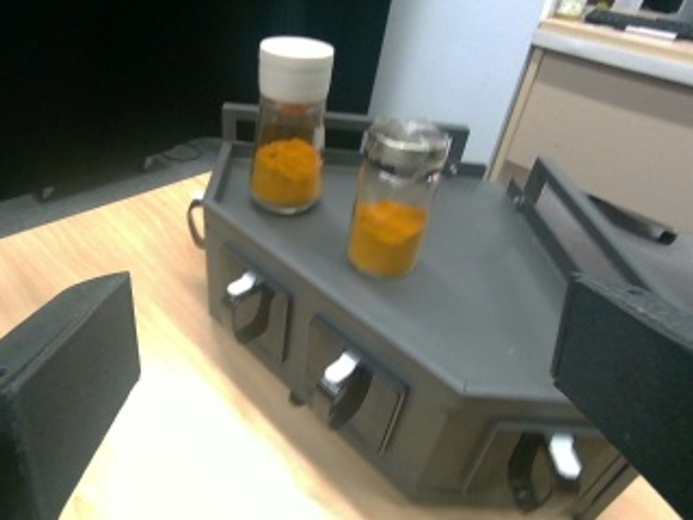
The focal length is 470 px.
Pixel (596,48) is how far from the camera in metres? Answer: 1.5m
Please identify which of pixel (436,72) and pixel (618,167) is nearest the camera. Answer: pixel (618,167)
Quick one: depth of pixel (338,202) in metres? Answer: 0.4m
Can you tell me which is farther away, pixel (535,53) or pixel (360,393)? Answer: pixel (535,53)
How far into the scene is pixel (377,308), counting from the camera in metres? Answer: 0.3m
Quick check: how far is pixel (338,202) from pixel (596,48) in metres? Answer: 1.4m
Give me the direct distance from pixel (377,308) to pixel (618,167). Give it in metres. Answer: 1.5m
